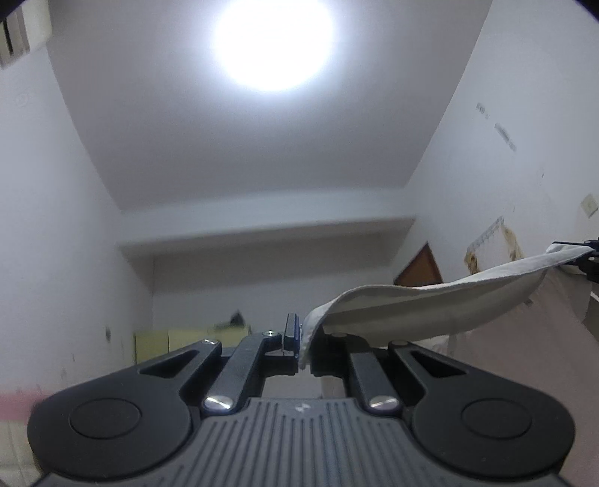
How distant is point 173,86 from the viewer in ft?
4.062

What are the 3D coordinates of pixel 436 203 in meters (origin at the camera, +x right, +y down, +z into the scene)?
(1.080, -0.415, 2.043)

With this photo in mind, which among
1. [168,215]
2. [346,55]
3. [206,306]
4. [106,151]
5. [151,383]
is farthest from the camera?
[206,306]

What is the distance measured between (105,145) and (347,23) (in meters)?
1.670

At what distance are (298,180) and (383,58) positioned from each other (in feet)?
3.807

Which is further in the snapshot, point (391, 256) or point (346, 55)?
point (391, 256)

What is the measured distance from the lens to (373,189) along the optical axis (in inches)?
94.50

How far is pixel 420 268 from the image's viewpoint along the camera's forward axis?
2.429m

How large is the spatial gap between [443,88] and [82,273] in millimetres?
2756

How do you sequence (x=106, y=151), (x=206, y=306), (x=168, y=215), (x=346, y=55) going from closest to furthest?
(x=346, y=55), (x=106, y=151), (x=168, y=215), (x=206, y=306)

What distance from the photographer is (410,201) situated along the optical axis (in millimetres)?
2407

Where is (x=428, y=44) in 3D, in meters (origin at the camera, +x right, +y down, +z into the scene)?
(0.748, -1.254, 1.178)

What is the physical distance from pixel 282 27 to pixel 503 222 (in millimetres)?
1672

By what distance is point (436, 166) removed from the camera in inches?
76.43

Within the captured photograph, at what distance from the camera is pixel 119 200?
192.4cm

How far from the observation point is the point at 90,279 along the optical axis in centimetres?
153.1

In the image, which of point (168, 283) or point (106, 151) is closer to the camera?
point (106, 151)

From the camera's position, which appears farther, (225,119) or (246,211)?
(246,211)

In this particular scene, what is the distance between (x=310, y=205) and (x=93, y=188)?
68.32 inches

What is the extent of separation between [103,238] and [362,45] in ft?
7.210

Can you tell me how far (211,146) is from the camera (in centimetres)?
171.3

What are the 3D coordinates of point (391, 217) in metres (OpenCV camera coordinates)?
(0.761, -0.328, 2.312)

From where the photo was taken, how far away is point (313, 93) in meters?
1.484
